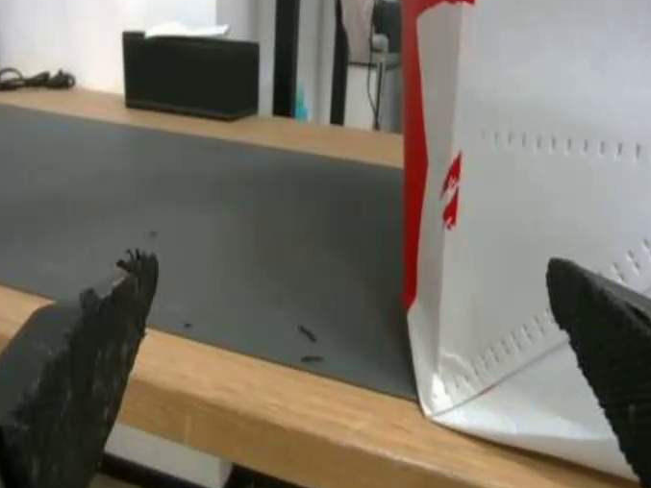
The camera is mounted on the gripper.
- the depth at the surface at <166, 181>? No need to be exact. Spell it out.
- forty-nine centimetres
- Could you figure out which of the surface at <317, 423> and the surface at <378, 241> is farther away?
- the surface at <378, 241>
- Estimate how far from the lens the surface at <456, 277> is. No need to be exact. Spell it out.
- twenty-one centimetres
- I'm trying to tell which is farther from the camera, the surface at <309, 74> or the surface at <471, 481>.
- the surface at <309, 74>
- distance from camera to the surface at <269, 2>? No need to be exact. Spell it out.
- one hundred fourteen centimetres
